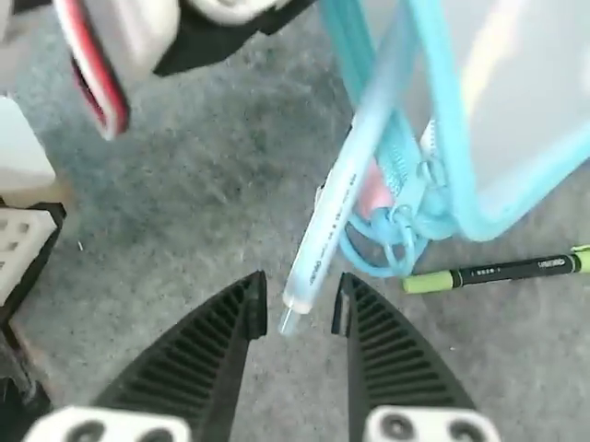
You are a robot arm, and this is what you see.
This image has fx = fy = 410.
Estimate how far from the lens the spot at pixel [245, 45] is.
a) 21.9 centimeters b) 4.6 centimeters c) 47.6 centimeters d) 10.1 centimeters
a
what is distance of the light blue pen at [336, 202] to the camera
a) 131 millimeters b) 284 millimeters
a
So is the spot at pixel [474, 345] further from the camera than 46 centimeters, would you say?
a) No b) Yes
a
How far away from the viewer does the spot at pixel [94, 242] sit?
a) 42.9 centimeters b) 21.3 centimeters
b
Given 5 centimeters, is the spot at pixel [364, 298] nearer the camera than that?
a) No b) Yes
a
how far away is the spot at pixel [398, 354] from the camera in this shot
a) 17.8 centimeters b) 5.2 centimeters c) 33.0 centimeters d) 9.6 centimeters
d
